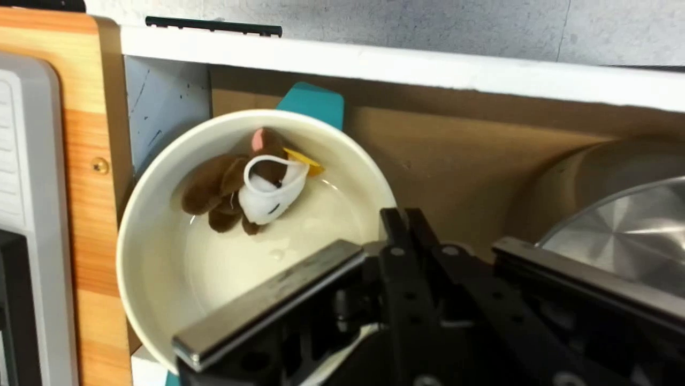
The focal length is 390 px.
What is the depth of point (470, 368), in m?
0.080
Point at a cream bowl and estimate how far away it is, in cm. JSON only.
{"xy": [236, 274], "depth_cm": 22.4}
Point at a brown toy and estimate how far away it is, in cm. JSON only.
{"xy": [273, 195], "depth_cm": 19.4}
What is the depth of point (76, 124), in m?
0.169
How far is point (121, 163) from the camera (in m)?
0.178
